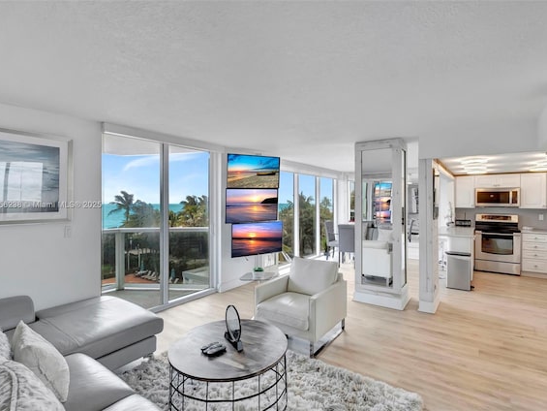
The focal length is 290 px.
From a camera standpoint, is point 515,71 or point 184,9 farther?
point 515,71

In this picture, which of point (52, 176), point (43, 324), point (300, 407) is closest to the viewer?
point (300, 407)

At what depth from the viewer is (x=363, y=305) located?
13.6 feet

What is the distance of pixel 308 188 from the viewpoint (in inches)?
286

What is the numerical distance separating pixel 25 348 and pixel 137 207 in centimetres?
246

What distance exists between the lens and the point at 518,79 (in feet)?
6.72

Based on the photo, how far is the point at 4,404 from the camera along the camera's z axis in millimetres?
1047

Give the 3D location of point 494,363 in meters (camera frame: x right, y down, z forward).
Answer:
(2.03, 1.46, 2.56)

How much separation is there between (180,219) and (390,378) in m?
3.35

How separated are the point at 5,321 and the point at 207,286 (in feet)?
8.69

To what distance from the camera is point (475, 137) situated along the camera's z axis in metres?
3.51

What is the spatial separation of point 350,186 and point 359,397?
22.1 feet

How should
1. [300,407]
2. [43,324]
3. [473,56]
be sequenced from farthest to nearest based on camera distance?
[43,324]
[300,407]
[473,56]

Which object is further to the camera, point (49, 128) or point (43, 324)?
point (49, 128)

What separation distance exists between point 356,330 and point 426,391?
3.74ft

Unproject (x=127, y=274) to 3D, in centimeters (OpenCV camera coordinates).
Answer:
(-192, 91, 391)

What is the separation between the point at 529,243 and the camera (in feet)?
17.7

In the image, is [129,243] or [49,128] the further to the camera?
[129,243]

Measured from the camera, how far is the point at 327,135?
3.94 metres

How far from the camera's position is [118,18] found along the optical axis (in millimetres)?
1466

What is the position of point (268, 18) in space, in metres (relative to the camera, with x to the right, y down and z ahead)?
(-0.02, -0.91, 1.43)

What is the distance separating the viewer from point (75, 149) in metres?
3.24

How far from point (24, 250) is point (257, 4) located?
3116 mm
